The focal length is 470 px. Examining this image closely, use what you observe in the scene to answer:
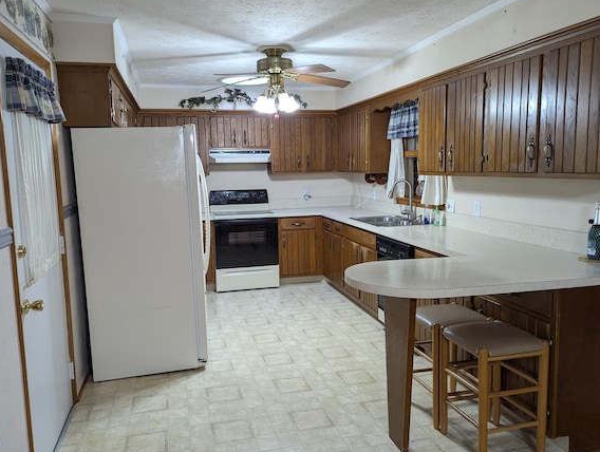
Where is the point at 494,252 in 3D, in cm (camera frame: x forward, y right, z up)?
(288, 118, -16)

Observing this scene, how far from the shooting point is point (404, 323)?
7.54 ft

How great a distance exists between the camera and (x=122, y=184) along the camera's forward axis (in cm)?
318

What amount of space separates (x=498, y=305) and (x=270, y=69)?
248 centimetres

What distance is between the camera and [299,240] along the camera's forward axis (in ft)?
18.9

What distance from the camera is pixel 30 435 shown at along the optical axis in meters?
2.06

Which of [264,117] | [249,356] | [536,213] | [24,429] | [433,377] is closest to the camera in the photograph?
[24,429]

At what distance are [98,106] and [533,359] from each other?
3052mm

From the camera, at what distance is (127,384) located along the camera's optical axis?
3.25m

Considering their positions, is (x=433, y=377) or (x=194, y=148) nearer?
(x=433, y=377)

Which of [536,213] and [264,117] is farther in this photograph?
[264,117]

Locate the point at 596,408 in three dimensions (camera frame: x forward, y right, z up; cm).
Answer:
(237, 148, -91)

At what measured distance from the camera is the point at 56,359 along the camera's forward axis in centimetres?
265

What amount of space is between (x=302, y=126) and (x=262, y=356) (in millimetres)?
3354

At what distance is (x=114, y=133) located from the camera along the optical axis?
3.12 meters

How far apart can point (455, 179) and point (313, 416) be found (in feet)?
7.42

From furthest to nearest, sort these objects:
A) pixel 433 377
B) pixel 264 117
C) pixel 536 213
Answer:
pixel 264 117 → pixel 536 213 → pixel 433 377

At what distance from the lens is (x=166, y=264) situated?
10.9ft

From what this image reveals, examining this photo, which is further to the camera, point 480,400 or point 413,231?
point 413,231

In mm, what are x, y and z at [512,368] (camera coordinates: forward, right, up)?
(2480, 1115, -744)

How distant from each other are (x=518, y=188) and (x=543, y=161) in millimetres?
643

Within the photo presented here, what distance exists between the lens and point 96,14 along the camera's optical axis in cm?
309

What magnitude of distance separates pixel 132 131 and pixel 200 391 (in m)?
1.78
